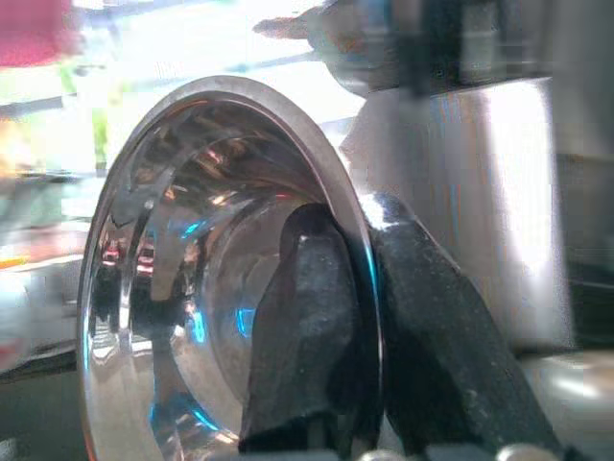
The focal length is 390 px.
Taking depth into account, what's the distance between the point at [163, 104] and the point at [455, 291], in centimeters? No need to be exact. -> 11 centimeters
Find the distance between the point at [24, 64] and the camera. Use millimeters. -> 508 millimeters
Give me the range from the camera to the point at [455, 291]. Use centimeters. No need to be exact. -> 6 centimeters
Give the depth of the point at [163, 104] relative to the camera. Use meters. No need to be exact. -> 0.12 meters
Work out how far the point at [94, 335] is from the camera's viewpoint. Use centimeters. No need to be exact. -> 16 centimeters
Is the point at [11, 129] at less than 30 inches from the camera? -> yes
